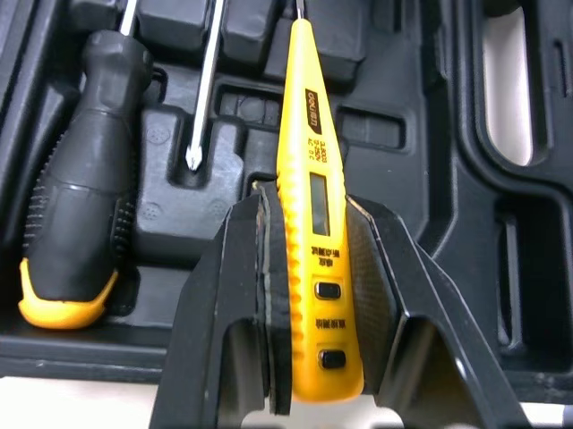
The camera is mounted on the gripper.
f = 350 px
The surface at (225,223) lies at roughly 78 millimetres from the camera.
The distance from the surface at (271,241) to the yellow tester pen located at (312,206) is 19 millimetres.
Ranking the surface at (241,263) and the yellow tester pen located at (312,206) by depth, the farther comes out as the yellow tester pen located at (312,206).
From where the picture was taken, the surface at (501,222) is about 123 millimetres away.
